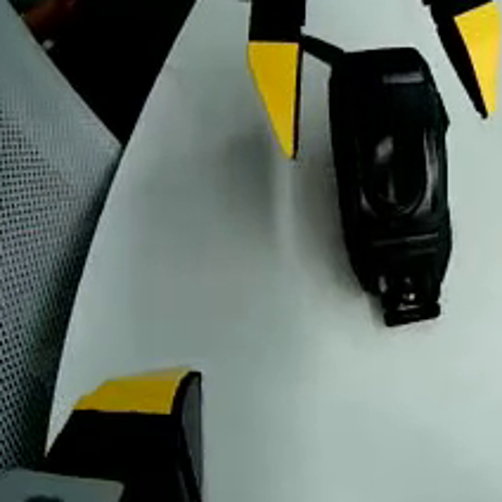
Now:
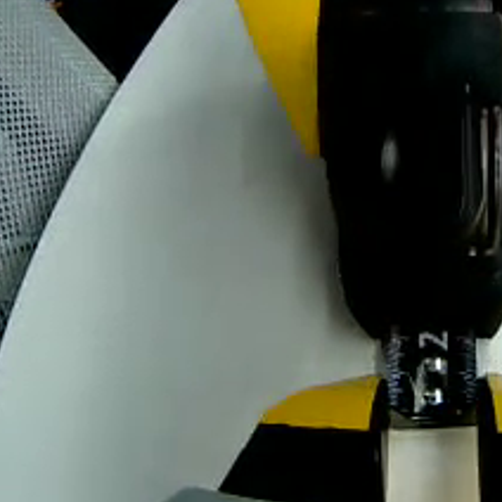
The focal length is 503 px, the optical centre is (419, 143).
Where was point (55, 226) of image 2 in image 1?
[101, 249]
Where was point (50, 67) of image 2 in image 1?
[75, 127]
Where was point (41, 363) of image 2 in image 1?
[111, 348]
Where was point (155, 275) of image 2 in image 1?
[199, 271]
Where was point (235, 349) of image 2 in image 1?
[272, 308]
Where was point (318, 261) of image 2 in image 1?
[320, 247]
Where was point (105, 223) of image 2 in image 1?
[147, 242]
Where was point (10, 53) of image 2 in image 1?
[44, 114]
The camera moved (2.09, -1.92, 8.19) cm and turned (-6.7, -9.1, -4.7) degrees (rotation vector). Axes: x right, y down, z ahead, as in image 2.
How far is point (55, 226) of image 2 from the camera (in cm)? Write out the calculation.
Same point in image 1: (101, 249)
Lens distortion: too large to triangulate
Estimated depth ≈ 17.1 cm
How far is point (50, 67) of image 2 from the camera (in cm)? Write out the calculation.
Same point in image 1: (75, 127)
Lens distortion: too large to triangulate
Estimated depth ≈ 20.5 cm
